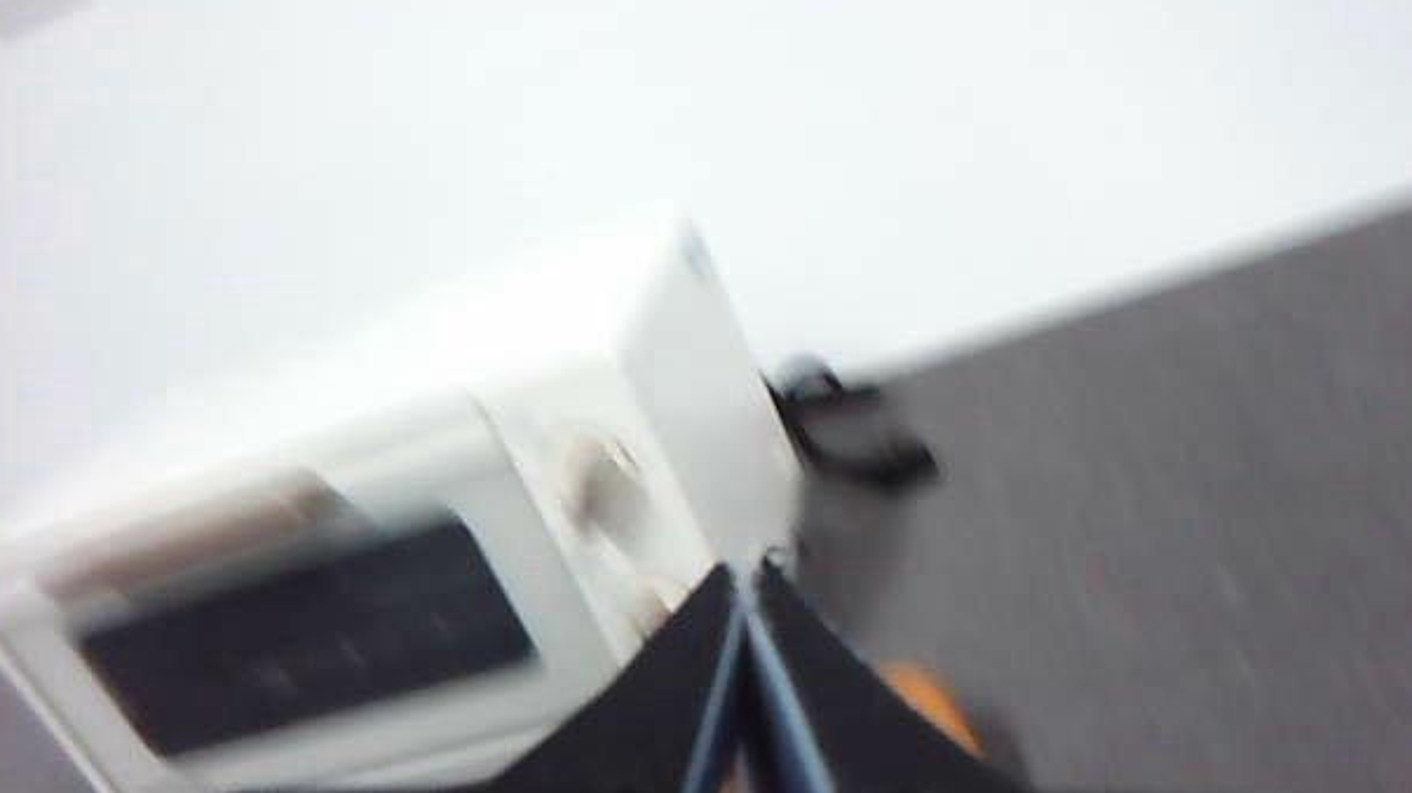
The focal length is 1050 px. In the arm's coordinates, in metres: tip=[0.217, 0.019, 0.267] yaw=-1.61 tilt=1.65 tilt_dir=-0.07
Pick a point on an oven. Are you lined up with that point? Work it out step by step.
Oven: pixel (404, 575)
Where the gripper would land, going straight down: below the image
Gap right in the image ≈ -0.195 m
Gap up in the image ≈ 0.316 m
Image right, in the arm's axes = (cos(yaw), sin(yaw)) = (cos(-1.61), sin(-1.61)) = (-0.039, -0.999)
Image up, in the arm's axes = (-sin(yaw), cos(yaw)) = (0.999, -0.039)
Move = gap right × image right + gap up × image up = -0.195 × (-0.039, -0.999) + 0.316 × (0.999, -0.039) = (0.323, 0.182) m
New position = tip + move = (0.217, 0.019) + (0.323, 0.182) = (0.540, 0.201) m
Distance to move = √(0.323² + 0.182²) = 0.371 m
Lined up (within 0.02 m)? 0.371 ≥ 0.02, so no
